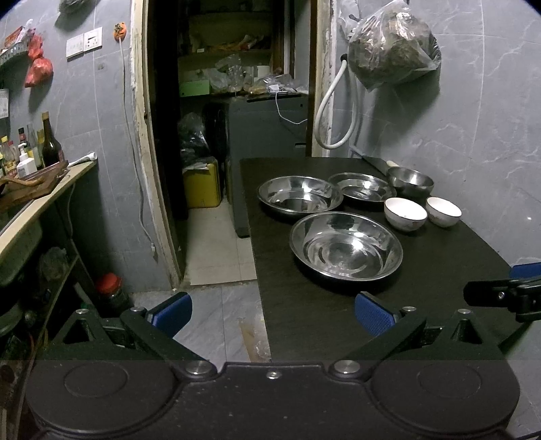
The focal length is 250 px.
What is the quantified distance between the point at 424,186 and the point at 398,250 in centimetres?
31.5

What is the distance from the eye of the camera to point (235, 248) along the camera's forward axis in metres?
1.610

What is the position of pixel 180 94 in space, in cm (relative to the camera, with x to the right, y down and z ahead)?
(-74.9, -111.8, 172.2)

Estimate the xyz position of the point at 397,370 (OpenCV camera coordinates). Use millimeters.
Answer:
(32, 35, 52)

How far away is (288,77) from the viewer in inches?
54.61

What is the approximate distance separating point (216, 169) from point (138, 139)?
1004 mm

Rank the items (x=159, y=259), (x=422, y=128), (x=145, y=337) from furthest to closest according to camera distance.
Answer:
1. (x=159, y=259)
2. (x=422, y=128)
3. (x=145, y=337)

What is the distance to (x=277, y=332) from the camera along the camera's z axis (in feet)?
0.860

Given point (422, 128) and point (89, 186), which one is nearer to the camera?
point (422, 128)

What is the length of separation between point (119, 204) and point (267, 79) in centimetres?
111.6

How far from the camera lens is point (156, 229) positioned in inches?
42.83

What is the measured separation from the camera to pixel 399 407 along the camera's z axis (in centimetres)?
4.0

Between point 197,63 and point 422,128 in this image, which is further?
point 197,63

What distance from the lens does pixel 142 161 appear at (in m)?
0.904

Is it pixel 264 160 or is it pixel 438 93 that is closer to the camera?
pixel 438 93

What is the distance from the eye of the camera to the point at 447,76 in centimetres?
42.5

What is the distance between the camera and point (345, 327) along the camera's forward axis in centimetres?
26.5

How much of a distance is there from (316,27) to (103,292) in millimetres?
1506

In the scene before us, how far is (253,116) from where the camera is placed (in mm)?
1239

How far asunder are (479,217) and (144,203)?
1.183 m

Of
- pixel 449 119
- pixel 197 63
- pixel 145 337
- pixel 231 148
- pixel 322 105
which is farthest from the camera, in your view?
pixel 197 63

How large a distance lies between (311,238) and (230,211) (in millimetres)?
1621

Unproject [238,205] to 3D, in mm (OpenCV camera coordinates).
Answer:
(-219, -170, 1588)
